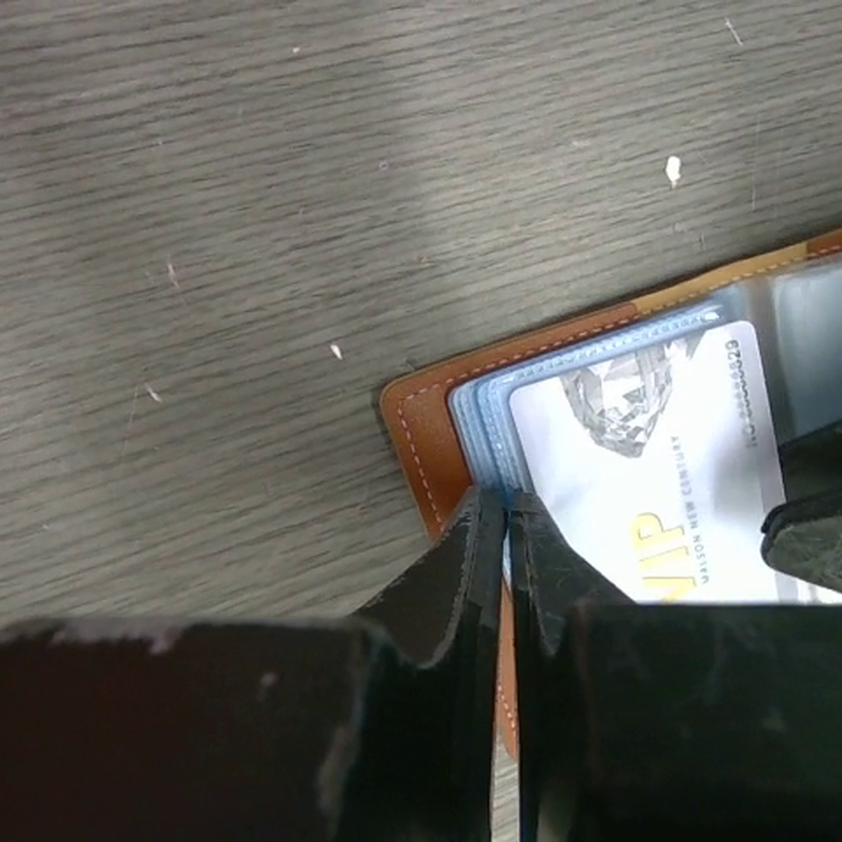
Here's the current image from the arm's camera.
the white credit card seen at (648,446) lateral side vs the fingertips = right
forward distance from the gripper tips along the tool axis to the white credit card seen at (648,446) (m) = 0.010
